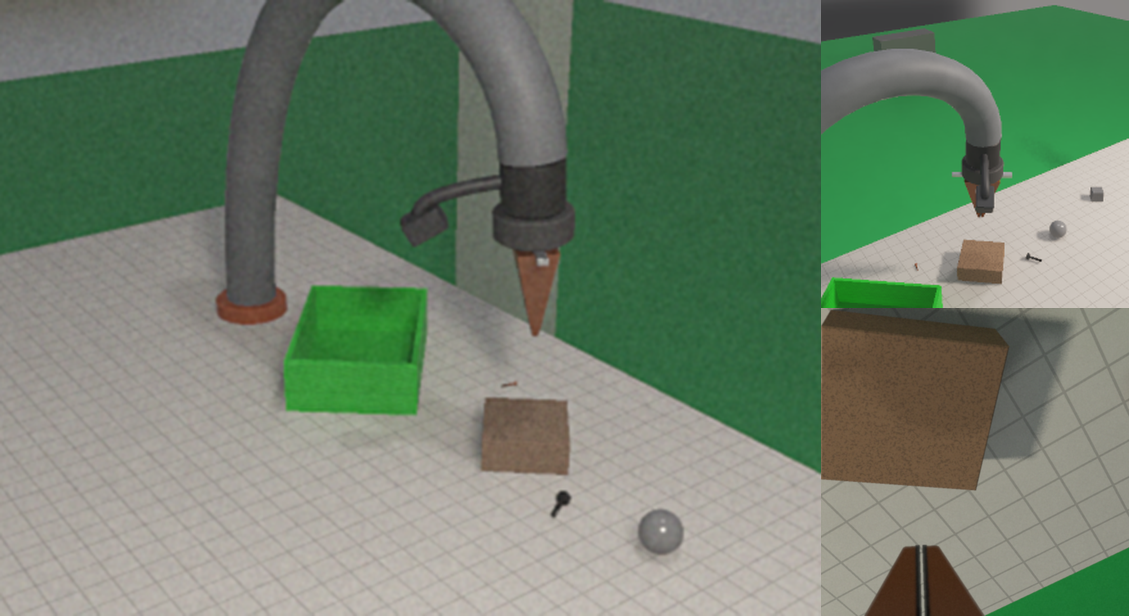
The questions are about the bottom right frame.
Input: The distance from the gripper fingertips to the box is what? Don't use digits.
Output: Four inches
